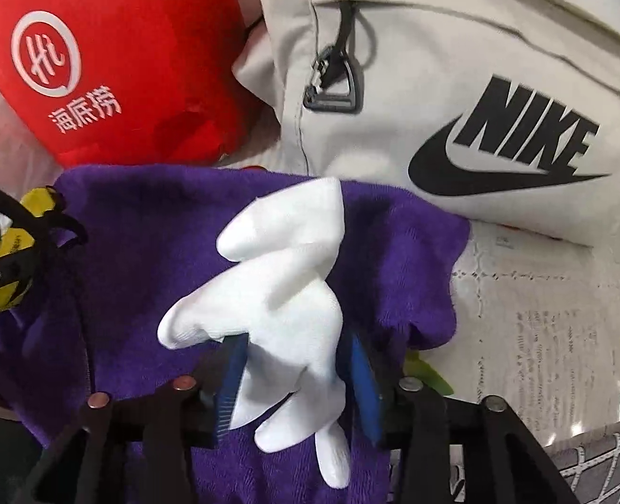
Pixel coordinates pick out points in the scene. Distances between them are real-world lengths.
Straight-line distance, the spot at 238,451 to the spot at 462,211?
0.184 m
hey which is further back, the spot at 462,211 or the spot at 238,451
the spot at 462,211
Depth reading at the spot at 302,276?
0.106 m
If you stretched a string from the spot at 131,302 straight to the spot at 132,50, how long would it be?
0.169 m
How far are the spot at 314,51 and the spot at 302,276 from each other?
0.124 m
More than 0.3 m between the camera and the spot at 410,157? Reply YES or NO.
NO
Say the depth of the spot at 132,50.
0.125 m
